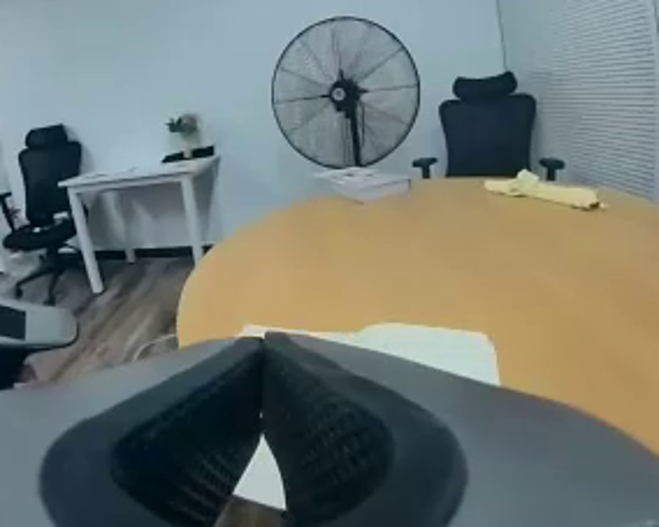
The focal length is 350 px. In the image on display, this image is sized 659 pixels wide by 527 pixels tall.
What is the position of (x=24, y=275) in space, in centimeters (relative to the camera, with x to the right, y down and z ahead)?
(-229.6, 23.8, 214.8)

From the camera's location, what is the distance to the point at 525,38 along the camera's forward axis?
60.44 inches

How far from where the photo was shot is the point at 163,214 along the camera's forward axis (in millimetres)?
2332

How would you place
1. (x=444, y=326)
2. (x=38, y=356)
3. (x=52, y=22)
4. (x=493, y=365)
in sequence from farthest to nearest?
(x=52, y=22)
(x=38, y=356)
(x=444, y=326)
(x=493, y=365)

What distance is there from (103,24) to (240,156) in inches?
55.38

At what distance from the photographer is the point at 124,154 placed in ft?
6.956

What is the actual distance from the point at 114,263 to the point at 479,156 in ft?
8.393

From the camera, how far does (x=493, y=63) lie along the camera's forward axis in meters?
1.894

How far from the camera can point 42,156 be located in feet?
6.269

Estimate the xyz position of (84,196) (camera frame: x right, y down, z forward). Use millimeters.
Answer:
(-1835, -420, 2221)

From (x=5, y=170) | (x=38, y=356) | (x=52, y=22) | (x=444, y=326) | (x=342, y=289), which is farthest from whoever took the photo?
(x=5, y=170)

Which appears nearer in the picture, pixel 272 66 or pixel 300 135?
pixel 300 135

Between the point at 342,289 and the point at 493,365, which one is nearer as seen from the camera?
the point at 493,365

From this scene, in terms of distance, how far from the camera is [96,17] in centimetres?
168.5

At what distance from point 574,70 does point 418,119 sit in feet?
3.170

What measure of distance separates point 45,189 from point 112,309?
1114 millimetres

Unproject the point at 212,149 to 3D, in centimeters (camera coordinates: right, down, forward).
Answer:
(-78.0, -74.0, 215.9)

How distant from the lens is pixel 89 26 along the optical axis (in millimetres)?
1707

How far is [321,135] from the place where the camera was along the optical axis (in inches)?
68.27

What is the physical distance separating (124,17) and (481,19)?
7.942 feet

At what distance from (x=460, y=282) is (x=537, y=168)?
164.4cm

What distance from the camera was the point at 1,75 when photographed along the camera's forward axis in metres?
1.766

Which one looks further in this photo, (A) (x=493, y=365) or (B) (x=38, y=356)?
(B) (x=38, y=356)
